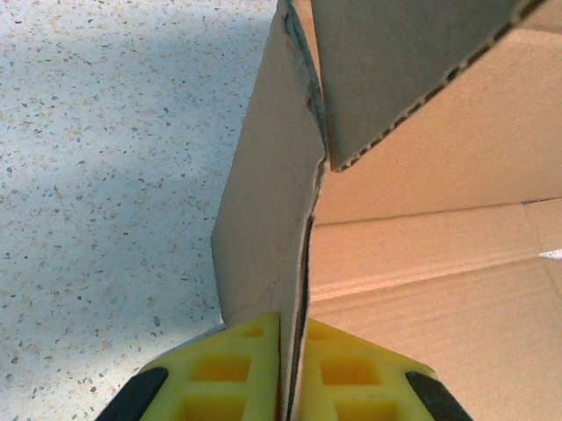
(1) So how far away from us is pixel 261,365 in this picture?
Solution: Roughly 65 mm.
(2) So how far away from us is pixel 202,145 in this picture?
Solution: Roughly 237 mm.
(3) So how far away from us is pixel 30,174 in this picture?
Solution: Roughly 194 mm.
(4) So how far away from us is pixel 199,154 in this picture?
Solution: Roughly 233 mm.
